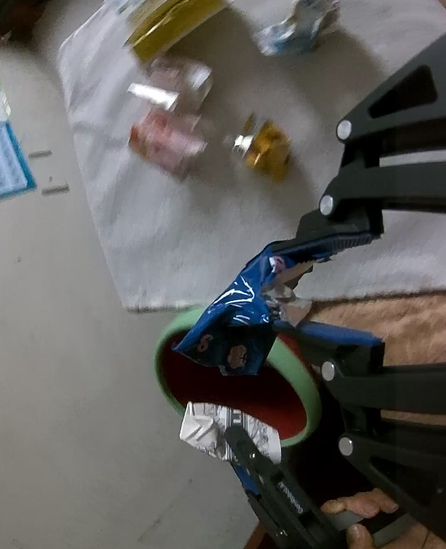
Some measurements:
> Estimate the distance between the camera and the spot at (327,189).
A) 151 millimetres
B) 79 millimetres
B)
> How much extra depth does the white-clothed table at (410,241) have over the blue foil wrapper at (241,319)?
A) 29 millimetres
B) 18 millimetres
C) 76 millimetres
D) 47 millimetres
D)
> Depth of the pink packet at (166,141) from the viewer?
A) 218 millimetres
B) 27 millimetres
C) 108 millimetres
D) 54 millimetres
A)
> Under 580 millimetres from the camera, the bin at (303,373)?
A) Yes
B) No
A)
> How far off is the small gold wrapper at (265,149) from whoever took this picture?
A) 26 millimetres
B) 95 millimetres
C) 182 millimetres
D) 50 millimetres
C)
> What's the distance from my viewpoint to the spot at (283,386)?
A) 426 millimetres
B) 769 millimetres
A)
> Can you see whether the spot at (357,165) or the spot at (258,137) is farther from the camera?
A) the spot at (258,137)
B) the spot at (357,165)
A)
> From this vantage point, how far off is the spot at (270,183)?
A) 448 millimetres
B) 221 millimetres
B)
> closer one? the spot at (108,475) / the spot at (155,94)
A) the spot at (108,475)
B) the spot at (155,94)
B)
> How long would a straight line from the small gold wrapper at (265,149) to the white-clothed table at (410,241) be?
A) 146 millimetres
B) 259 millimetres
A)
